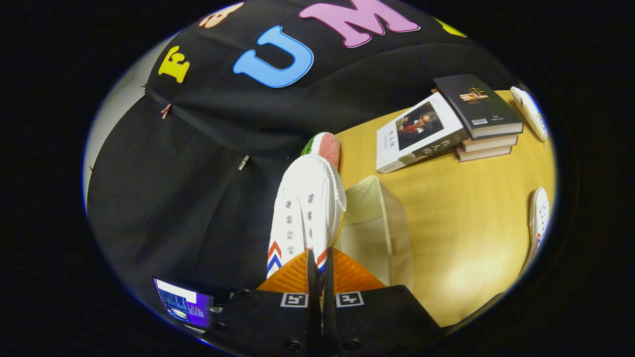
**distance camera the white book near column 419, row 134
(A) 54.5 centimetres (B) 32.1 centimetres (C) 11.2 centimetres (D) 19.0 centimetres**
(B) 32.1 centimetres

**Find the real distance, not the image one, between point column 213, row 193 and the white book near column 419, row 134.
(A) 99.6 centimetres (B) 45.7 centimetres**
(A) 99.6 centimetres

**Find the real distance, not the image one, between point column 450, row 182 and point column 366, row 220.
(A) 11.9 centimetres (B) 3.0 centimetres (C) 23.6 centimetres (D) 6.0 centimetres**
(C) 23.6 centimetres

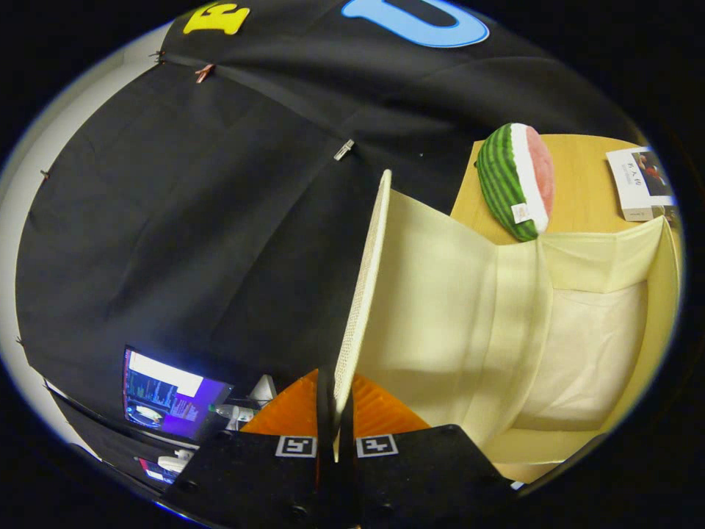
**distance camera point column 273, row 412
(A) 8.6 centimetres (B) 5.6 centimetres**
(A) 8.6 centimetres

**Find the real distance, not the image one, between point column 390, row 358 and point column 500, row 148.
(A) 67.7 centimetres (B) 44.5 centimetres**
(B) 44.5 centimetres

**Find the real distance, not the image one, between point column 404, row 378 and point column 186, row 173.
(A) 77.9 centimetres (B) 140.3 centimetres**
(A) 77.9 centimetres

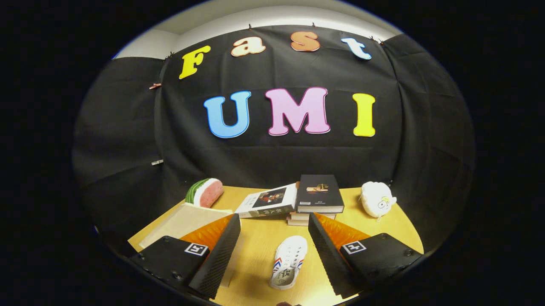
**distance camera the watermelon-slice toy near column 205, row 191
(A) 29.2 centimetres (B) 123.3 centimetres (C) 60.0 centimetres**
(C) 60.0 centimetres

**Find the real distance, not the image one, between the watermelon-slice toy near column 205, row 191 and point column 297, row 236.
(A) 47.9 centimetres (B) 118.1 centimetres (C) 30.5 centimetres (D) 75.2 centimetres**
(A) 47.9 centimetres

**Find the real distance, not the image one, between the wooden table near column 383, row 227 and the white plush toy near column 376, row 198.
(A) 54.6 centimetres (B) 7.6 centimetres (C) 14.7 centimetres (D) 28.3 centimetres**
(C) 14.7 centimetres

